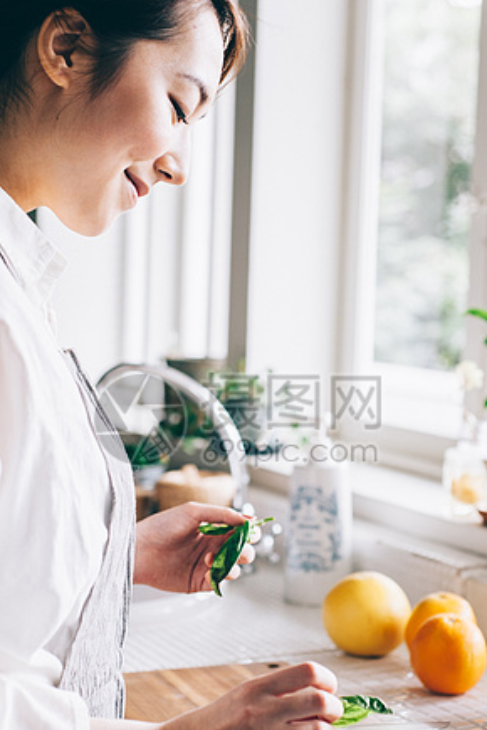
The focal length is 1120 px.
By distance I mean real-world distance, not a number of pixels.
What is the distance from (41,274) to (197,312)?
1882 millimetres

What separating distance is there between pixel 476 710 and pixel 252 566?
0.74 meters

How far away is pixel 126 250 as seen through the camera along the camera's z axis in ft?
9.06

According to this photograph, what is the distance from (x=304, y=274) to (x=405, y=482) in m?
0.54

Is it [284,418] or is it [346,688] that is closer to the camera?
[346,688]

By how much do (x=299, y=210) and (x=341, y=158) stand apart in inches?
6.2

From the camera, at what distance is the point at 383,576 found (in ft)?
5.23

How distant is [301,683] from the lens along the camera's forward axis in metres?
0.80

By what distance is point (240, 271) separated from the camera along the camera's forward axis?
235cm

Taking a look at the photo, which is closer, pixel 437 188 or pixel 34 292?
pixel 34 292

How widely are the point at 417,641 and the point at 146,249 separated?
1689mm

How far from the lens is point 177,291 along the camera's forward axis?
2.84 m

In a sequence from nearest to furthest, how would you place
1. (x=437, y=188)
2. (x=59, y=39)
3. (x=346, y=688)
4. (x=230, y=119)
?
(x=59, y=39)
(x=346, y=688)
(x=437, y=188)
(x=230, y=119)

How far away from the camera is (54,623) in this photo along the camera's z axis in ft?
2.55

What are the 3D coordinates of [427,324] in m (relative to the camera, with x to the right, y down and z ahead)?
(0.37, -0.08, 2.28)

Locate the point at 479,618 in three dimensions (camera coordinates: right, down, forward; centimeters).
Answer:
(33, 36, 155)

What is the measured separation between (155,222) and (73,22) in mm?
1882

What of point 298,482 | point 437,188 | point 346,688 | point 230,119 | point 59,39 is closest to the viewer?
point 59,39

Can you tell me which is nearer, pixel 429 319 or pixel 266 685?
pixel 266 685

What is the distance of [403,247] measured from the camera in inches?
91.8

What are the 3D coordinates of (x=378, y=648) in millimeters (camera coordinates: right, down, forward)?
(178, 373, 1455)

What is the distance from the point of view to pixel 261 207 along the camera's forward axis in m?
2.31

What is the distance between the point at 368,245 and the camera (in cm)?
240
